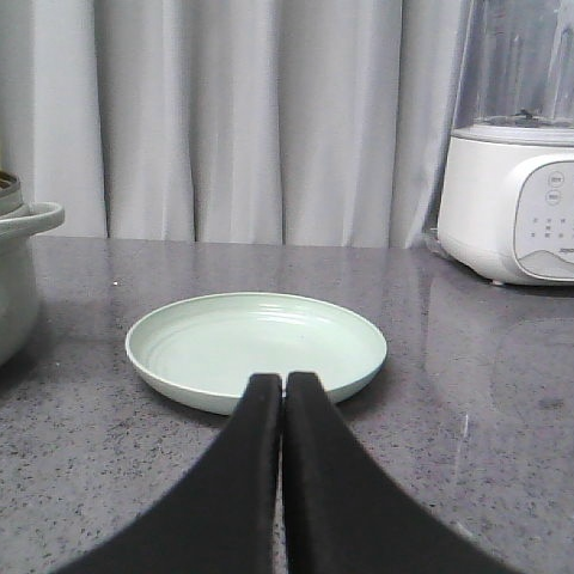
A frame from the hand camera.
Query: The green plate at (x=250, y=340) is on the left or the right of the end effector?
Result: Left.
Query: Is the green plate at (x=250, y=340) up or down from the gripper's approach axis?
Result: Down.
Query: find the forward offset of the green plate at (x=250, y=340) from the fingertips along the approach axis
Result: 34 cm.
